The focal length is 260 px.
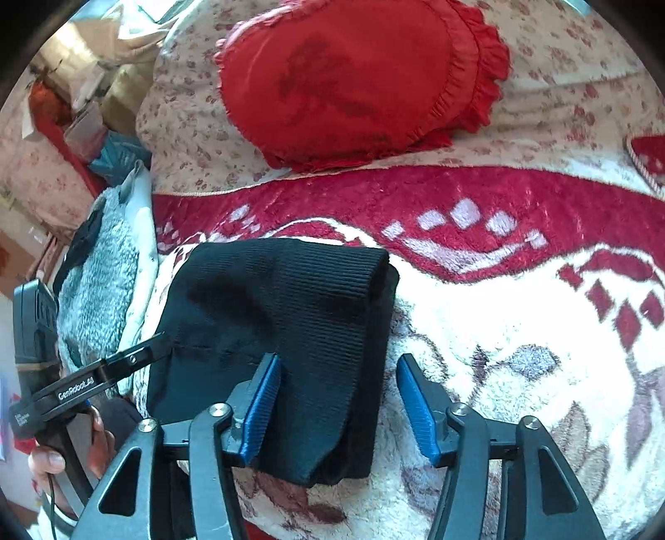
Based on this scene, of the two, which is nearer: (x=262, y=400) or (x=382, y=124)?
(x=262, y=400)

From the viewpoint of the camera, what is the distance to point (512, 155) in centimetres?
21.6

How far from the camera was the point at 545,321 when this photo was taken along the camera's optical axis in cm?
10.8

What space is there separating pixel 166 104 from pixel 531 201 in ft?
2.819

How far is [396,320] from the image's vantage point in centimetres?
15.5

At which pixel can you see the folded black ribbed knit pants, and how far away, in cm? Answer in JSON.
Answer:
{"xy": [282, 324], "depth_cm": 13.3}

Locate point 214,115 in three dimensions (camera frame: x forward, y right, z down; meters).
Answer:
(0.430, -0.272, -0.407)

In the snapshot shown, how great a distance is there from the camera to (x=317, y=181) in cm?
28.4

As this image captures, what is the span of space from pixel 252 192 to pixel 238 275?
9.68 inches

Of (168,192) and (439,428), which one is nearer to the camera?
(439,428)

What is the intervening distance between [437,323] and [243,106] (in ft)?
1.271

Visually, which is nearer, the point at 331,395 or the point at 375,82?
the point at 331,395

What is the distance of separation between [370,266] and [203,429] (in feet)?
0.320

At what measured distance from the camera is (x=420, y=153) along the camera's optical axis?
0.284m

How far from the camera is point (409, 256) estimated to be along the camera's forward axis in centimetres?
17.2

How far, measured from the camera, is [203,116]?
44.3 centimetres

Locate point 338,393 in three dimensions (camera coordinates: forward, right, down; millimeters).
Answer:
(110, 2, 45)

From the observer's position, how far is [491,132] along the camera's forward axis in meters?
0.261
